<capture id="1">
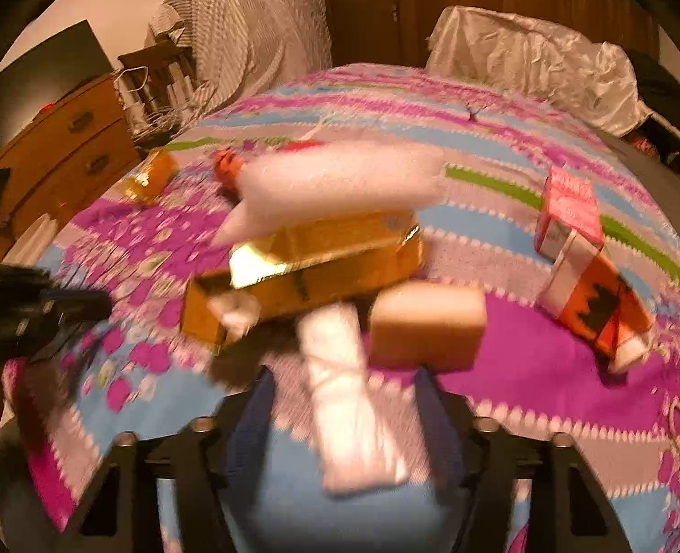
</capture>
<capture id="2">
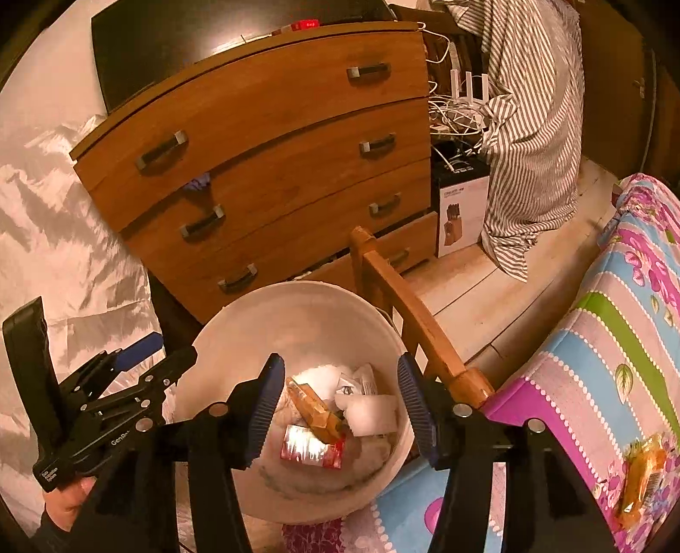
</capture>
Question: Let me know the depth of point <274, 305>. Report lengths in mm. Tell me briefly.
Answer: It's about 298 mm away.

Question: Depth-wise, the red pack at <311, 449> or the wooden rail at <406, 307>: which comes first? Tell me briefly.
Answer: The wooden rail sits closer.

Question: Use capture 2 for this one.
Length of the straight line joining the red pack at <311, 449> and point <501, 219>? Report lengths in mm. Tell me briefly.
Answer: Estimated: 976 mm.

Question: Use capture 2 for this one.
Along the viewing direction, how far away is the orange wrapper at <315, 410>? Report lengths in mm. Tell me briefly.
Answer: Roughly 292 mm.

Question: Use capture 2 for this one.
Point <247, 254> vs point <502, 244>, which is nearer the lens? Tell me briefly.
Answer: Point <247, 254> sits closer.

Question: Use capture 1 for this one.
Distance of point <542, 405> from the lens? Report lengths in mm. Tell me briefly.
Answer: Maybe 97 mm.

